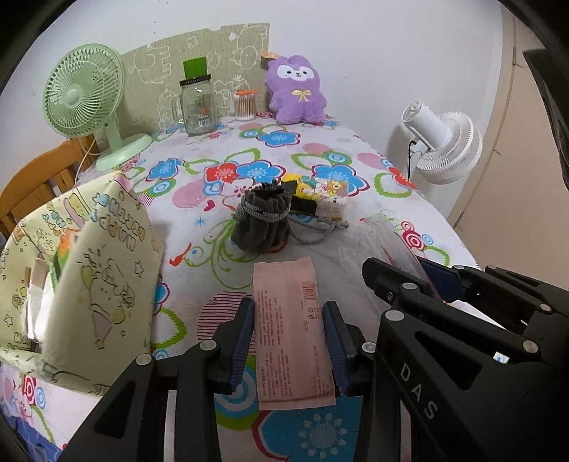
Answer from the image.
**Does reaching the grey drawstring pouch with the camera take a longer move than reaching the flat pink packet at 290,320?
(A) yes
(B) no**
(A)

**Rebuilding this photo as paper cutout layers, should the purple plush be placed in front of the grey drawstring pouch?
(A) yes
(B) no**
(B)

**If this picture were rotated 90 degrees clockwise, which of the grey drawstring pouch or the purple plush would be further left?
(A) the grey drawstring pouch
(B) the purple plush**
(A)

